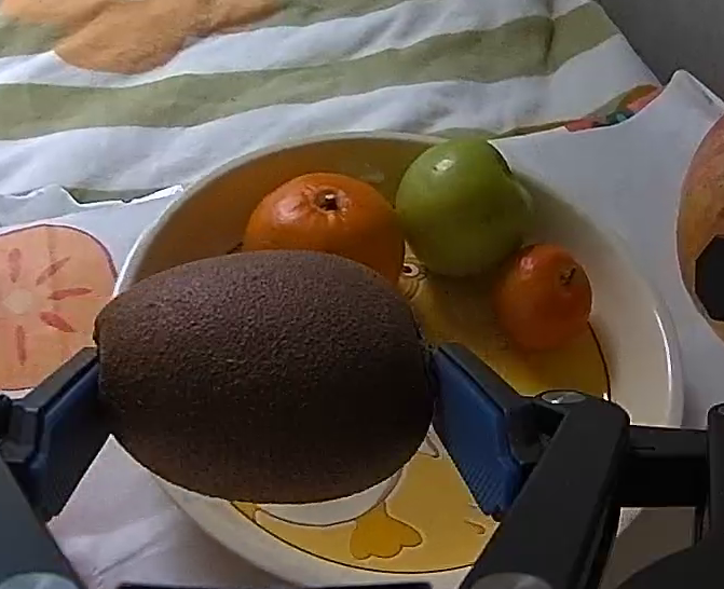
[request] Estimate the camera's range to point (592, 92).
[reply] around 71.4 cm
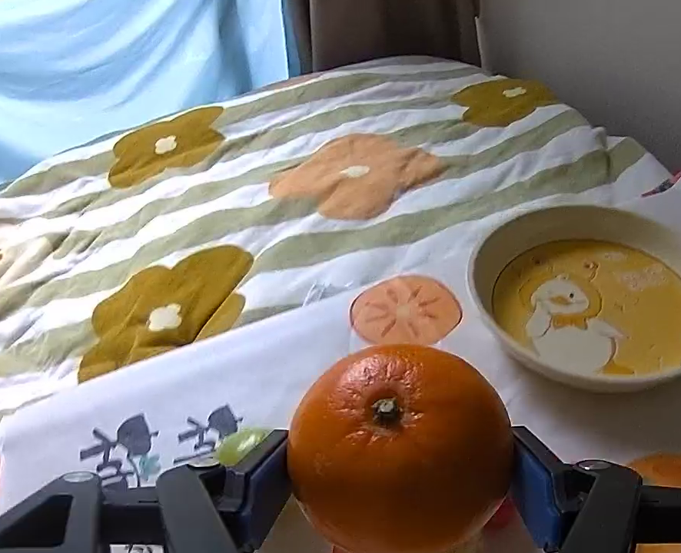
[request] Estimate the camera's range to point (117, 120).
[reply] around 151.5 cm
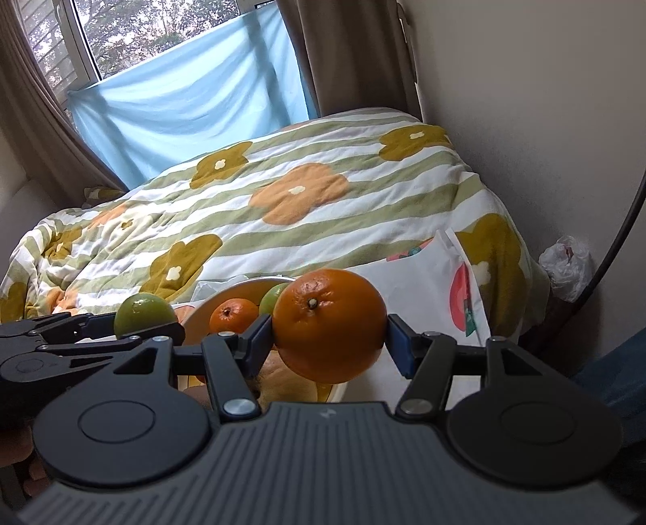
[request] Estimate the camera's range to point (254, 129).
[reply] around 146.5 cm
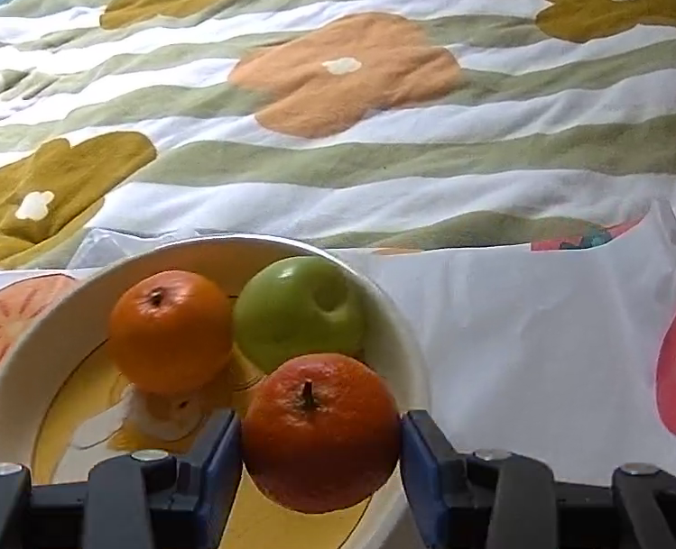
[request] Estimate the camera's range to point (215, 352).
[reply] around 28.3 cm
